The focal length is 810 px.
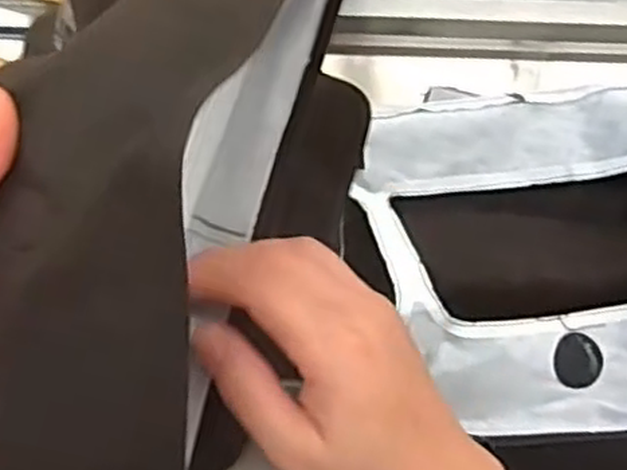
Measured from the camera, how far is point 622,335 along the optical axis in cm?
59.2

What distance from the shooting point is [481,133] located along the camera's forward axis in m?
0.60

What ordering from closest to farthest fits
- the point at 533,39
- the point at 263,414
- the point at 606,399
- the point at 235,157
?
the point at 263,414, the point at 235,157, the point at 606,399, the point at 533,39

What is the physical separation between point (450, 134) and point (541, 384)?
189 millimetres

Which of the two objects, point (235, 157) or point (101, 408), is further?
point (235, 157)

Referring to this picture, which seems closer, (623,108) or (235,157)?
(235,157)

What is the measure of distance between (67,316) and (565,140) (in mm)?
443

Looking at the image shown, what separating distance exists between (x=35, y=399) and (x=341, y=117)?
0.22 metres

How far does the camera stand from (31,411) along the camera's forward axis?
28.3cm

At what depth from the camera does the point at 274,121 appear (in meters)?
0.35

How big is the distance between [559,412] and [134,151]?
1.419 feet

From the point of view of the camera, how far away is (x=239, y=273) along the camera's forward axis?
315 mm

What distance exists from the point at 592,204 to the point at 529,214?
0.05 meters

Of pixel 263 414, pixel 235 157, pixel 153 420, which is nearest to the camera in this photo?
pixel 153 420

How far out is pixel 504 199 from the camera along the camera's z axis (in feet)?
2.01

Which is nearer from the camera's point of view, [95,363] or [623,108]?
[95,363]

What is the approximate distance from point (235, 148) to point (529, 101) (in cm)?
32.0

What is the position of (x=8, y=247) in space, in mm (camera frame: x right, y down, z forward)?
(-103, 4, 270)

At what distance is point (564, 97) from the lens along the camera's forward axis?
604 millimetres

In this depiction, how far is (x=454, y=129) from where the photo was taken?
23.46 inches

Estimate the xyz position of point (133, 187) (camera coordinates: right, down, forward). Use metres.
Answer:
(-0.055, -0.015, 0.245)

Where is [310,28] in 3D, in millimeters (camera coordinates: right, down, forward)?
(-1, -88, 342)

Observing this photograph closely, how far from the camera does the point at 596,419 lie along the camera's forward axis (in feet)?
1.88
